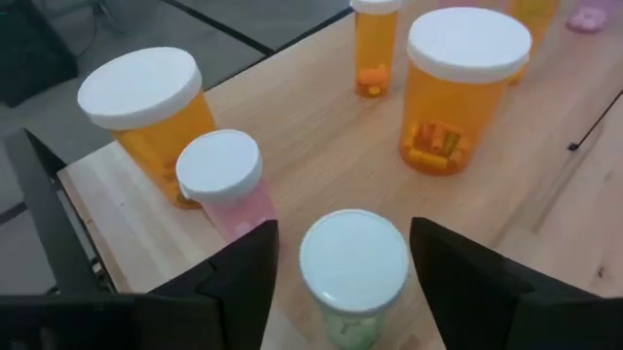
With x increasing rightward in the image, would sorting the list [the pink bottle @ 227,185, the green bottle @ 351,277] by ascending x leave it unchanged?
=> yes
To touch the pink bottle @ 227,185 and then the green bottle @ 351,277, should the gripper travel to the left or right?
=> right
